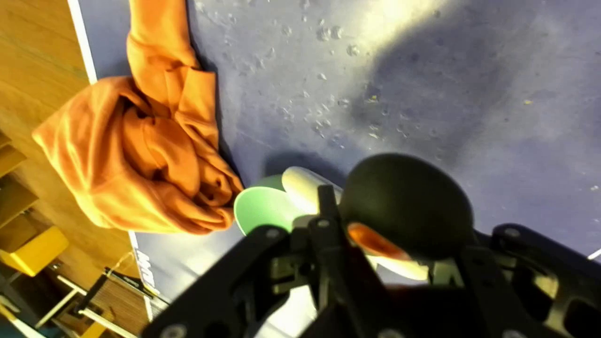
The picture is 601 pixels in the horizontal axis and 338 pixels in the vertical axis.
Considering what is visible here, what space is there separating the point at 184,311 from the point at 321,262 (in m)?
0.039

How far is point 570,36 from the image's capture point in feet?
0.910

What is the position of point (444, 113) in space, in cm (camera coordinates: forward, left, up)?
(35.7, -14.6, 5.8)

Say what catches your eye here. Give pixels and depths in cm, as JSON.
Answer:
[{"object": "table", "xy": [521, 187], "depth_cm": 36.9}]

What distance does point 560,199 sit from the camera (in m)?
0.360

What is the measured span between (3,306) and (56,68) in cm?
355.6

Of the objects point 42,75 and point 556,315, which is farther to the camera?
point 42,75

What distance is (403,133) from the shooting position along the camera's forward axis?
38.9cm

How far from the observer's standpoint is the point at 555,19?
0.275m

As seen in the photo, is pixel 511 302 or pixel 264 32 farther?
pixel 264 32

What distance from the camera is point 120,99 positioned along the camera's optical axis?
49.0cm

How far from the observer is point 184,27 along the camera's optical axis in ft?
1.396

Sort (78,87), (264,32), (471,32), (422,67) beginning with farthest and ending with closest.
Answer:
1. (78,87)
2. (264,32)
3. (422,67)
4. (471,32)

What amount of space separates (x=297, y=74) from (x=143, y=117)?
246mm

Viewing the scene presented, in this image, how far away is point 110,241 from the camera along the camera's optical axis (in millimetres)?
3468

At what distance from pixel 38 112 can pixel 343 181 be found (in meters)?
2.836

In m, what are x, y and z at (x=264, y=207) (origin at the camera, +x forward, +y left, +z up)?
(0.541, 0.062, -0.060)

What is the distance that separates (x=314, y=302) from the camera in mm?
120
